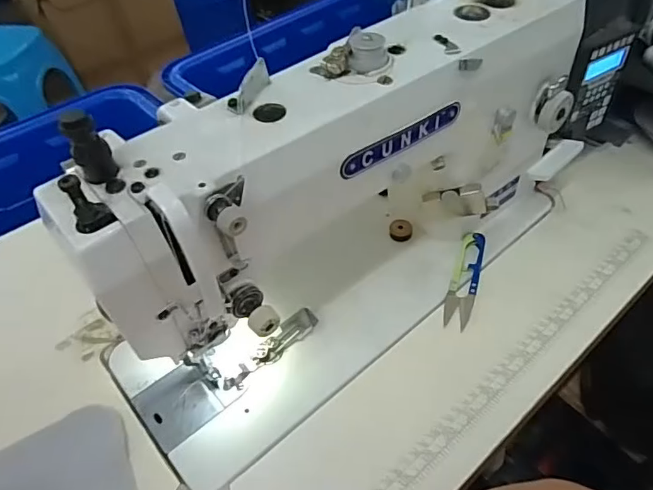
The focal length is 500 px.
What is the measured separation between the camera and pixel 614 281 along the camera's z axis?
467 millimetres

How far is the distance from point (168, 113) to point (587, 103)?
1.329 ft

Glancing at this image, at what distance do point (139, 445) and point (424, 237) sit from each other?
33.0 cm

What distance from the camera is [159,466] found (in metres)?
0.390

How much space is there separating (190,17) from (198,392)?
188.3 cm

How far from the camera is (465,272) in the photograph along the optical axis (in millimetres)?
493

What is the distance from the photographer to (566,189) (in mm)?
563

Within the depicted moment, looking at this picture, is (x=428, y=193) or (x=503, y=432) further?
(x=428, y=193)

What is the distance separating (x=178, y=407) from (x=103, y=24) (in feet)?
5.790

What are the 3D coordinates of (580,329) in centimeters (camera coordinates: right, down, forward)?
(23.2, 7.7, 43.6)

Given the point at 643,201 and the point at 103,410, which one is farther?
the point at 643,201

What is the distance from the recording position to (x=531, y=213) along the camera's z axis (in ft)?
1.783

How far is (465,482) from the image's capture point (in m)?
0.363

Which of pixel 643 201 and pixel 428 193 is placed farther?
pixel 643 201

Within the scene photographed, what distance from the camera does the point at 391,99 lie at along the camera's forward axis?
1.120 feet

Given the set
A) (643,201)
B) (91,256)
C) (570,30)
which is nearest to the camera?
(91,256)

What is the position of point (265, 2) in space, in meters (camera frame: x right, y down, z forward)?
(-0.264, -1.078, 2.268)

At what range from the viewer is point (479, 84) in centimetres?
38.9

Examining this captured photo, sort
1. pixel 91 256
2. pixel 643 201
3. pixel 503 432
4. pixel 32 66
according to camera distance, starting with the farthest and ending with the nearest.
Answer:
pixel 32 66
pixel 643 201
pixel 503 432
pixel 91 256

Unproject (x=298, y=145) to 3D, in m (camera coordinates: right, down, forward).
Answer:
(-0.017, -0.061, 0.309)

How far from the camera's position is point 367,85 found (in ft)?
1.125

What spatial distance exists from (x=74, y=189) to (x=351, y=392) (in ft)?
0.869

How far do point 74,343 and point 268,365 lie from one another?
7.37 inches
